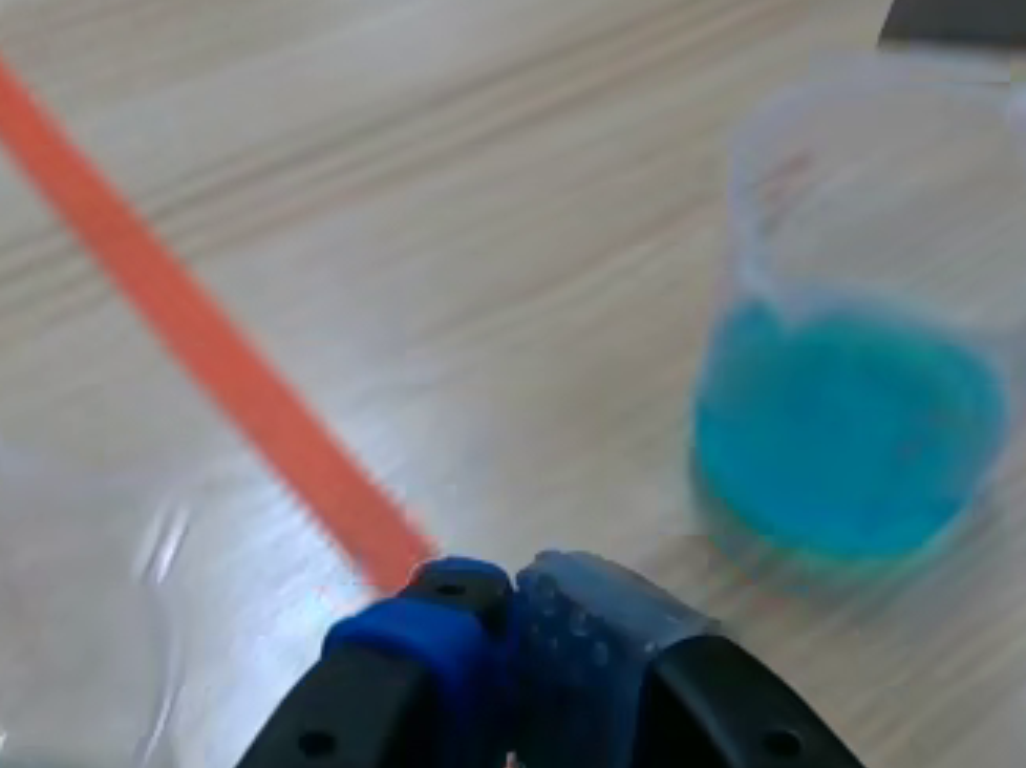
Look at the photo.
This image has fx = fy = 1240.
How broad is the blue liquid at pixel column 851, row 426?
approximately 7.1 centimetres
What is the distance between the orange tape at pixel column 360, row 517 and the blue liquid at pixel column 851, row 426, measured point to point?
approximately 12.0 centimetres
